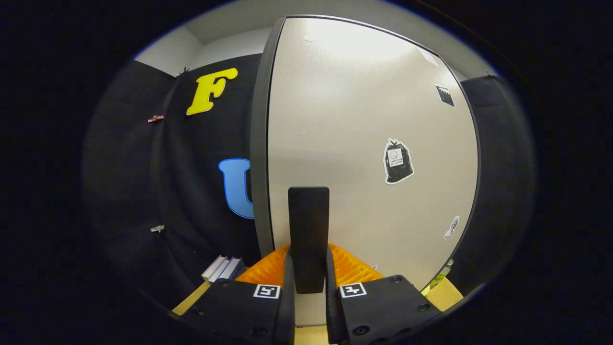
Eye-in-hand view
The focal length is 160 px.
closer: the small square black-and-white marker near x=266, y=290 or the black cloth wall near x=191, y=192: small square black-and-white marker
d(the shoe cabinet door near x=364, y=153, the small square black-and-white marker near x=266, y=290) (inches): 6
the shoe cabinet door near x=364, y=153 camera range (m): 0.14
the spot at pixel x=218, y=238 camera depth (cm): 59
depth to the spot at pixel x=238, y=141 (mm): 571
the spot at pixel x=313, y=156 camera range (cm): 13
